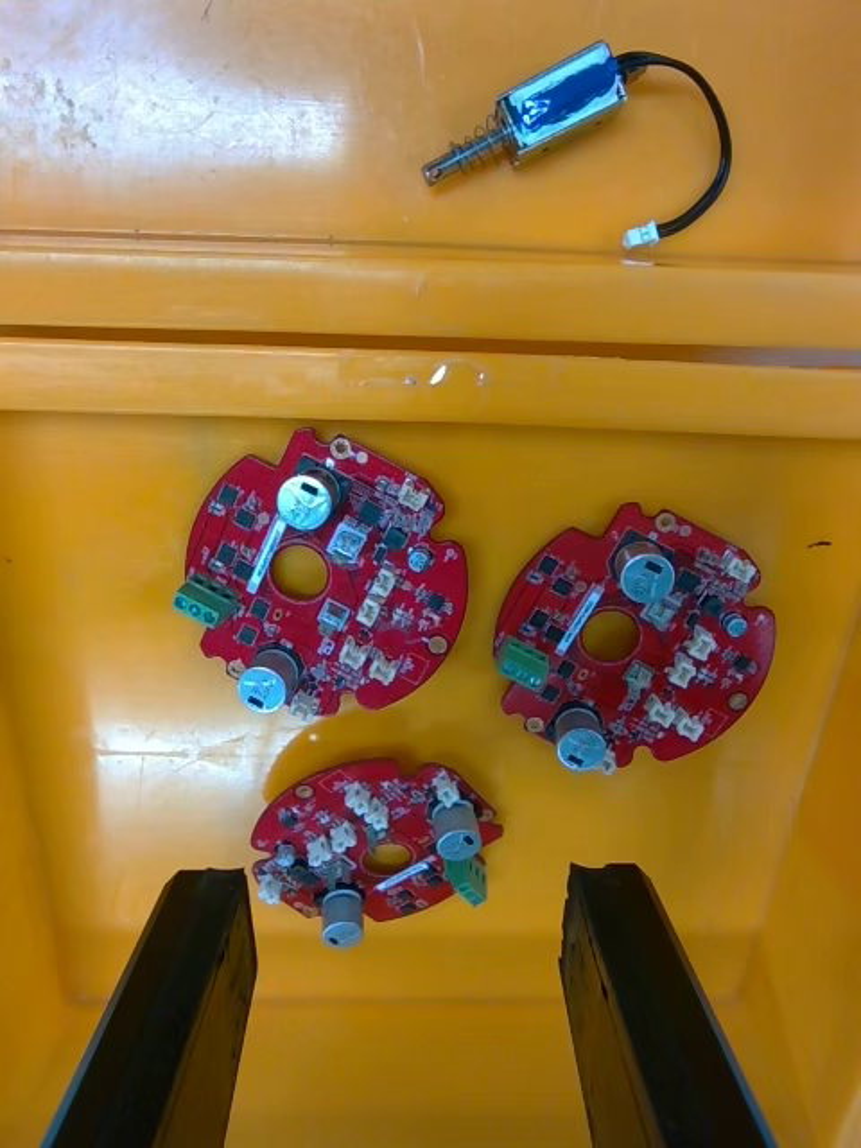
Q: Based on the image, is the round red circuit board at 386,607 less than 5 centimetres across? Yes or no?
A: No
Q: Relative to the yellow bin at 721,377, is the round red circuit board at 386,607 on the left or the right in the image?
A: Left
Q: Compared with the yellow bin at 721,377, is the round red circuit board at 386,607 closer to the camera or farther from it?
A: Farther
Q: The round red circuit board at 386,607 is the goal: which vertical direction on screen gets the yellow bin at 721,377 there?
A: Down
